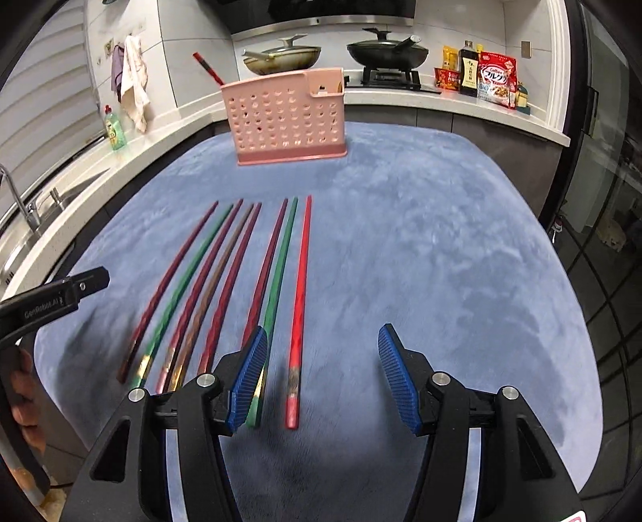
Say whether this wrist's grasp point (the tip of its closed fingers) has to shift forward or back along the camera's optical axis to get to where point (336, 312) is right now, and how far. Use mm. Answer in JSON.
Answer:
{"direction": "forward", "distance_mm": 51}

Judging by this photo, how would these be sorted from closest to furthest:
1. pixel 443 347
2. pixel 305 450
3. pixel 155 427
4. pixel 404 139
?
pixel 155 427 → pixel 305 450 → pixel 443 347 → pixel 404 139

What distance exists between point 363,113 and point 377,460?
0.80 metres

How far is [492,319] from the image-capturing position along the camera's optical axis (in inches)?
6.29

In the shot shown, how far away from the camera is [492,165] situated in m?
0.34

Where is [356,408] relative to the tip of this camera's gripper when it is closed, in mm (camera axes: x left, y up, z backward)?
(-20, -47, -3)

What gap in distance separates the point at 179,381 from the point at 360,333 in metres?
0.14

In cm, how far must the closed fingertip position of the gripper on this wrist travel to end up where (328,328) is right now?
4.3

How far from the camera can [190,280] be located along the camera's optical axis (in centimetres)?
21.2

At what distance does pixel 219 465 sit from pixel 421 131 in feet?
2.01

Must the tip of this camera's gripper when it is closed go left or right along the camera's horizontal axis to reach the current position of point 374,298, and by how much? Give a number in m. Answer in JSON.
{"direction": "right", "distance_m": 0.038}

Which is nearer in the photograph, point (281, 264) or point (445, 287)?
point (445, 287)

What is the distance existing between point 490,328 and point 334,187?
9.22 inches

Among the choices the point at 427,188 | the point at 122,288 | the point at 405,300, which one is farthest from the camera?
the point at 427,188

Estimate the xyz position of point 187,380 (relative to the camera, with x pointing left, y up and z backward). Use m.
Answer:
(0.097, -0.079, -0.146)

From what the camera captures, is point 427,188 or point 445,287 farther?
point 427,188

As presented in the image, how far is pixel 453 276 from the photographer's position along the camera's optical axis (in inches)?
7.56

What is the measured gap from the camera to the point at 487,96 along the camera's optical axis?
2.195 ft

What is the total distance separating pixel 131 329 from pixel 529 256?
1.329 ft

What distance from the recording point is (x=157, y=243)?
0.26m

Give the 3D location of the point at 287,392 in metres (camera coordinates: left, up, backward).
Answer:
(0.021, -0.075, -0.140)

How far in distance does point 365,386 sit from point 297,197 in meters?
0.22

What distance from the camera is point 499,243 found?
21.4cm

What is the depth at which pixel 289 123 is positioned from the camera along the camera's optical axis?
32.3 cm

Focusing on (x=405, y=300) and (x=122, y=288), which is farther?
(x=122, y=288)

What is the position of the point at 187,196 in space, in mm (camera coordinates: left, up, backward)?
(207, 112, -329)

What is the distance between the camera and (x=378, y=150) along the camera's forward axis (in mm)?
380
